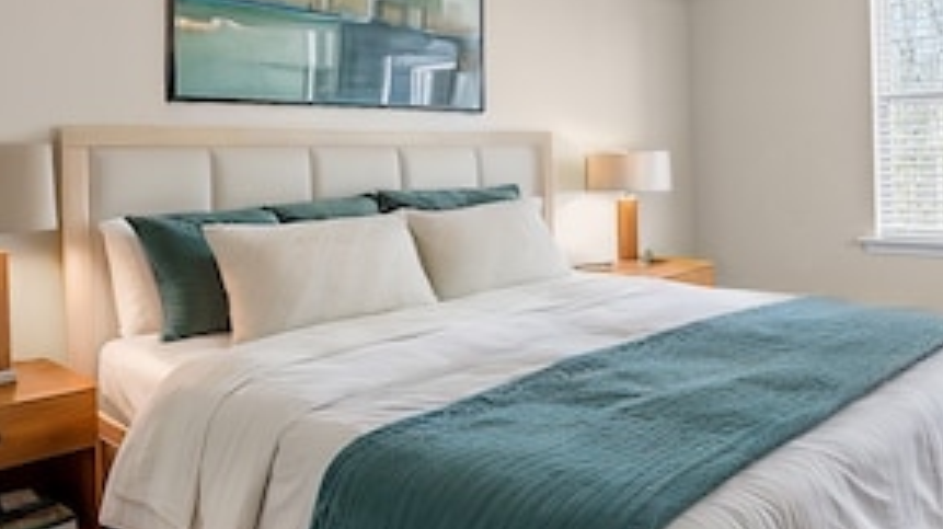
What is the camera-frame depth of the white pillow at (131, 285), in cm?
274.2
